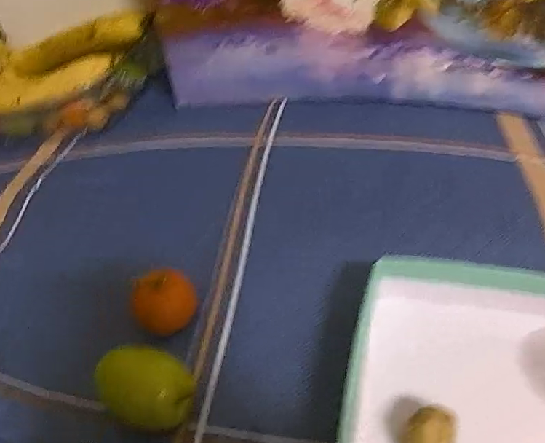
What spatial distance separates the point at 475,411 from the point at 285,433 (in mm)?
93

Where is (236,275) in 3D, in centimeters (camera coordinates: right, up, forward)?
(-2.1, -3.1, 25.9)

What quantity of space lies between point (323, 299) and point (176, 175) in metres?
0.159

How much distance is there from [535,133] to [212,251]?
11.46 inches

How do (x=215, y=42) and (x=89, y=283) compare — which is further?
(x=215, y=42)

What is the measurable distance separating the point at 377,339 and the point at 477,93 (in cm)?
26.2

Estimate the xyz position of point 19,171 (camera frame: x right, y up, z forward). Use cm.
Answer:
(-24.8, 6.3, 39.8)

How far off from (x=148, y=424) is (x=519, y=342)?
19.4 centimetres

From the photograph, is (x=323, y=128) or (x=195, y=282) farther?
(x=323, y=128)

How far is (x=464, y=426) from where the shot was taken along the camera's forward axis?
7.01 inches

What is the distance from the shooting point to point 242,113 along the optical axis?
392mm

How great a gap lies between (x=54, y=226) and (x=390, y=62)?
0.307 m

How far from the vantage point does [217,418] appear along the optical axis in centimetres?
19.8

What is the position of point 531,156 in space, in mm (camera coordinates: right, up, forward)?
(204, 64, 311)

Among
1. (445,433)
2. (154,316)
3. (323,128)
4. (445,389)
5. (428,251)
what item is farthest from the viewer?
(323,128)

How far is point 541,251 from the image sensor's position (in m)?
0.240

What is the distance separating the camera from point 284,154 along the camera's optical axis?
335 mm

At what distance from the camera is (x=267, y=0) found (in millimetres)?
353

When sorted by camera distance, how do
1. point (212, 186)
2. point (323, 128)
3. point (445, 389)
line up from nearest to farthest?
point (445, 389), point (212, 186), point (323, 128)

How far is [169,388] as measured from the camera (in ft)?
0.600

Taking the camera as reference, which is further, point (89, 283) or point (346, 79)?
point (346, 79)

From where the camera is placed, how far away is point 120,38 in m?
0.388

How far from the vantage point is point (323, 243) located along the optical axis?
0.876ft
